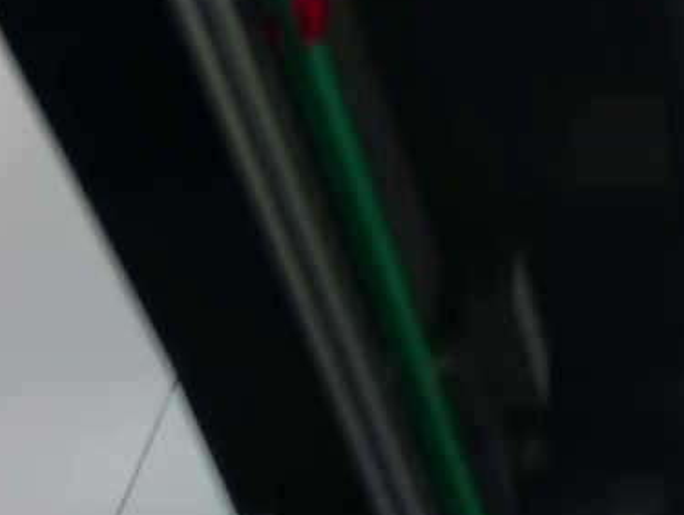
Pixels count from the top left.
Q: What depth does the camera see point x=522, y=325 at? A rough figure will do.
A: The z-distance from the camera to point x=522, y=325 is 2.98 meters.
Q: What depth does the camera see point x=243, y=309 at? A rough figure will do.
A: The z-distance from the camera to point x=243, y=309 is 2.65 meters.
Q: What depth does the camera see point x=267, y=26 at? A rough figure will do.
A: The z-distance from the camera to point x=267, y=26 is 2.35 meters.
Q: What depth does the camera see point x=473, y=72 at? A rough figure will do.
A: The z-distance from the camera to point x=473, y=72 is 2.59 meters.
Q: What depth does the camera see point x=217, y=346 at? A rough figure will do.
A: The z-distance from the camera to point x=217, y=346 is 2.71 meters.
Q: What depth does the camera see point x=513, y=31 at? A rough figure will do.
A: The z-distance from the camera to point x=513, y=31 is 2.54 meters.
